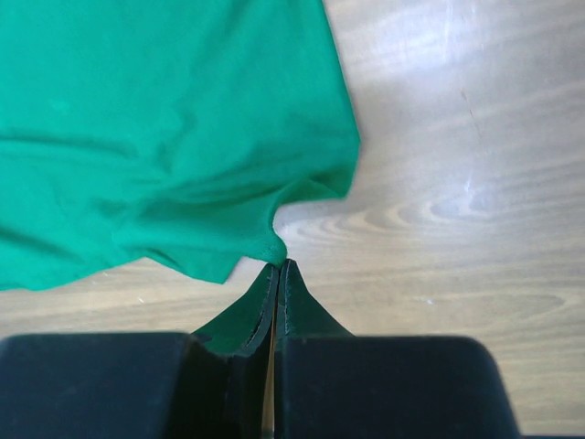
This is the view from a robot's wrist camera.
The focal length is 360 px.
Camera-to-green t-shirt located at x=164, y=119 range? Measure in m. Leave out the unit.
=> 0.239
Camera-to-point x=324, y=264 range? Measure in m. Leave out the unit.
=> 0.255
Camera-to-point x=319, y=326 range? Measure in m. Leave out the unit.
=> 0.082
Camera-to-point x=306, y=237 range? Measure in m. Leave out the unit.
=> 0.250
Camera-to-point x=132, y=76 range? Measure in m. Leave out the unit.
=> 0.233
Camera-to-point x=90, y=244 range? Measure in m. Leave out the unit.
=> 0.284
